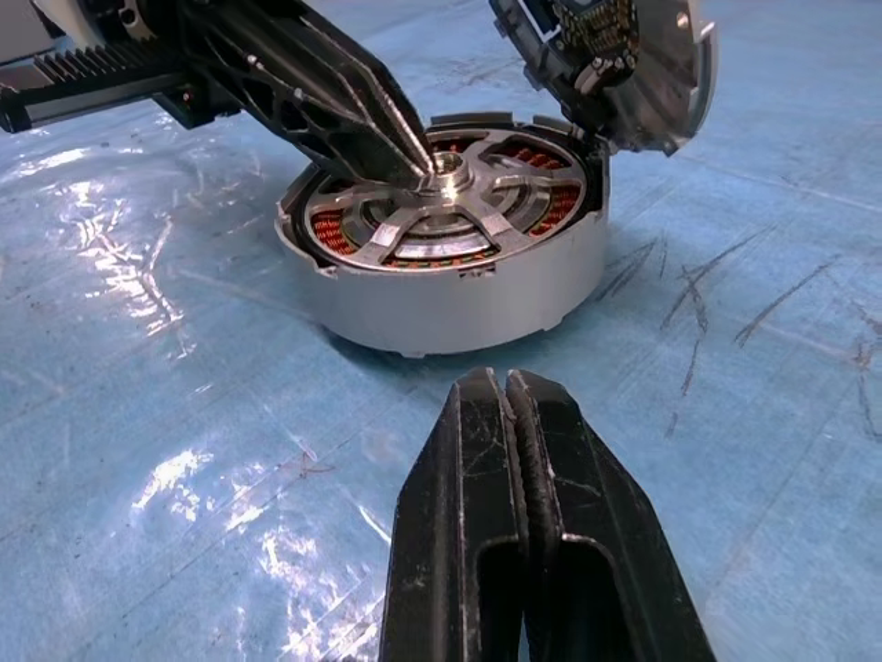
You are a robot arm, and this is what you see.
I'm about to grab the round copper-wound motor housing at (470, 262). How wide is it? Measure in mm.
roughly 78 mm
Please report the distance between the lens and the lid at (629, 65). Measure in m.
Depth: 0.126 m.
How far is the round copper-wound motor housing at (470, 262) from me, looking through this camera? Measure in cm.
Its depth is about 12.4 cm.
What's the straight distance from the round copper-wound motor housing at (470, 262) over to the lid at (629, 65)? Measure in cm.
6.0 cm
